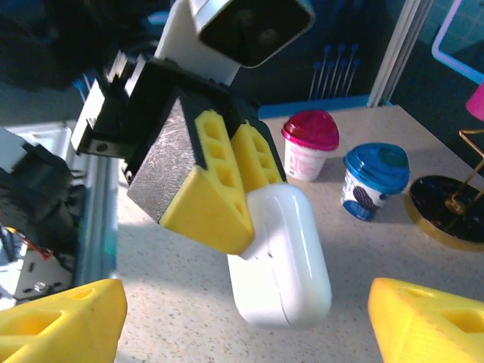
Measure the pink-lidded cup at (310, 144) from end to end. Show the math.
True span ~ 12.5 cm
Edges: (308, 110), (314, 179)
Apparent span = sqrt((314 - 308)**2 + (179 - 110)**2) = 69 px
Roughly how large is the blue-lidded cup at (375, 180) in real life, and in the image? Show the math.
True span ~ 12.6 cm
Edges: (372, 219), (378, 143)
Apparent span = sqrt((378 - 372)**2 + (219 - 143)**2) = 76 px
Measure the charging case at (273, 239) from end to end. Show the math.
True span ~ 5.6 cm
Edges: (265, 187), (287, 327)
Apparent span = sqrt((287 - 265)**2 + (327 - 187)**2) = 142 px
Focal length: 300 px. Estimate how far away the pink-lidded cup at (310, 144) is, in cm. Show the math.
Distance from the camera = focal length * true span / apparent span = 300 * 12.5 / 69 = 54.3 cm
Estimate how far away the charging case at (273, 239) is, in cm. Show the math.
Distance from the camera = focal length * true span / apparent span = 300 * 5.6 / 142 = 11.8 cm
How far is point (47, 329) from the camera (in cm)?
6.3
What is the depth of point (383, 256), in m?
0.454
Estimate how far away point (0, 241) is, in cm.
44.1
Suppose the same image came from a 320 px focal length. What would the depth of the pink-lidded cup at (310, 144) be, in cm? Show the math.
Distance from the camera = focal length * true span / apparent span = 320 * 12.5 / 69 = 58.0 cm
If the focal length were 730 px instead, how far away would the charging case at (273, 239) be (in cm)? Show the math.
Distance from the camera = focal length * true span / apparent span = 730 * 5.6 / 142 = 28.8 cm
